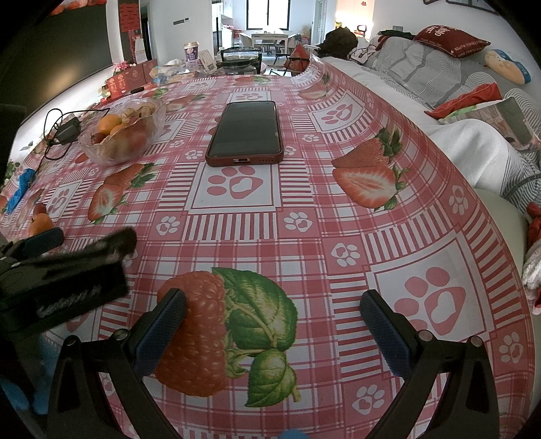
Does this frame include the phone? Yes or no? Yes.
